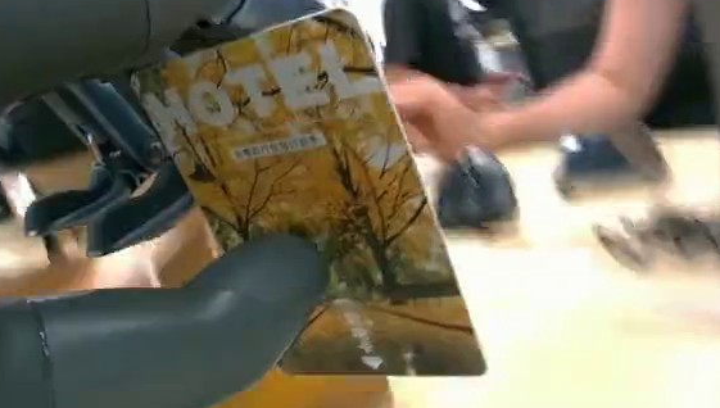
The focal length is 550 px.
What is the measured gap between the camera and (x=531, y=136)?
0.57m

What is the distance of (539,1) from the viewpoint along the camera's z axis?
864 mm

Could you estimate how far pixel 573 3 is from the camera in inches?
33.82

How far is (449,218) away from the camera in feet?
1.30

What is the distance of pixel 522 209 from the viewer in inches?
16.04
